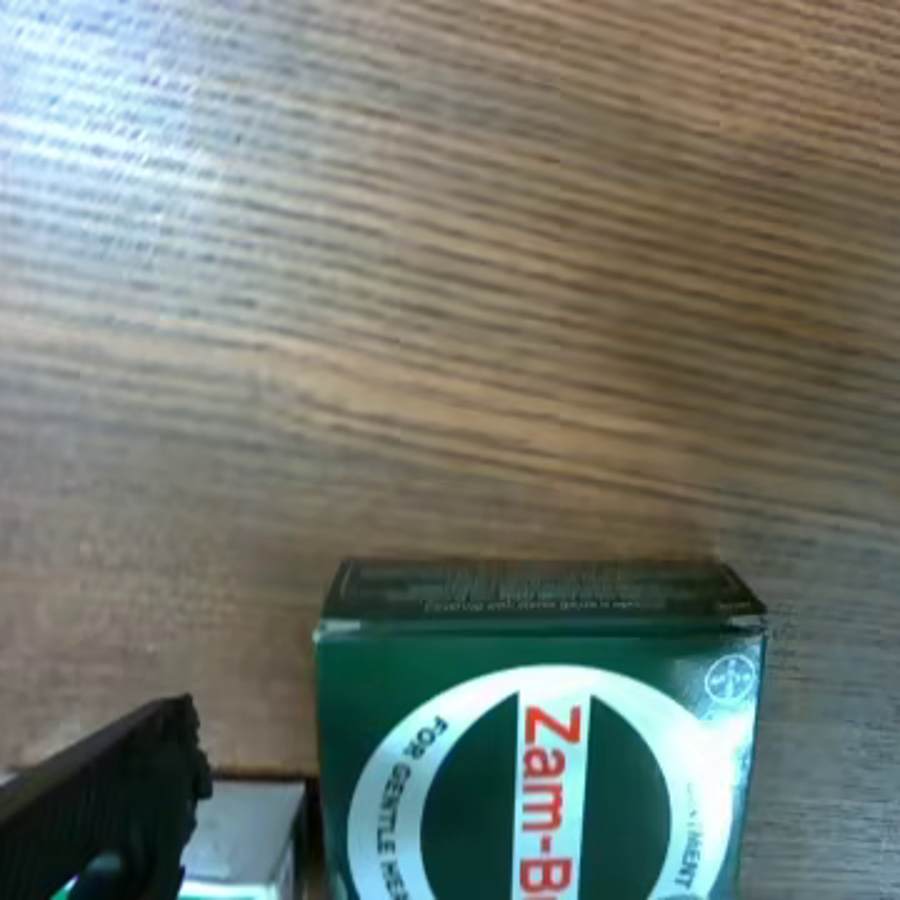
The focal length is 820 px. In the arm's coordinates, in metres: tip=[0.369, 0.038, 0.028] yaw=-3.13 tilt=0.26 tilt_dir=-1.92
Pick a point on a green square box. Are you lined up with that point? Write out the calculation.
Green square box: at (541, 686)
Going straight down, the gripper lands at: (544, 679)
Error right in the picture: about 0.000 m
Error up in the picture: about -0.001 m
Picture right, in the arm's axes = (cos(yaw), sin(yaw)) = (cos(-3.13), sin(-3.13)) = (-1.000, -0.012)
Picture up, in the arm's axes = (-sin(yaw), cos(yaw)) = (0.012, -1.000)
Move = error right * picture right + error up * picture up = 0.000 * (-1.000, -0.012) + (-0.001) * (0.012, -1.000) = (0.000, 0.001) m
Target = tip + move = (0.369, 0.038) + (0.000, 0.001) = (0.369, 0.039) m
Distance to move = sqrt(0.000^2 + 0.001^2) = 0.001 m
Lined up (within 0.02 m)? 0.001 < 0.02, so yes
